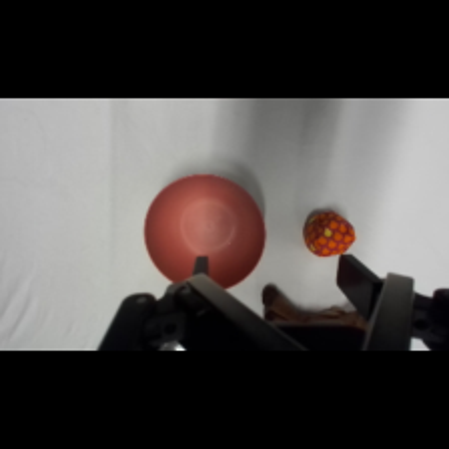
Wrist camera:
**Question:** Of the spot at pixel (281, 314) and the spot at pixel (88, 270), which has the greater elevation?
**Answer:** the spot at pixel (281, 314)

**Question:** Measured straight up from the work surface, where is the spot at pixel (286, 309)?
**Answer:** about 20 mm

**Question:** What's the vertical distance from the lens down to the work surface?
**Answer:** about 389 mm

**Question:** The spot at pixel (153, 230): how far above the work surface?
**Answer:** about 45 mm

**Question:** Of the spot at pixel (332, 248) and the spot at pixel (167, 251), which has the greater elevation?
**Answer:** the spot at pixel (332, 248)

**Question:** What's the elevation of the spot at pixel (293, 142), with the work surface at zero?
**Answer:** about 0 mm

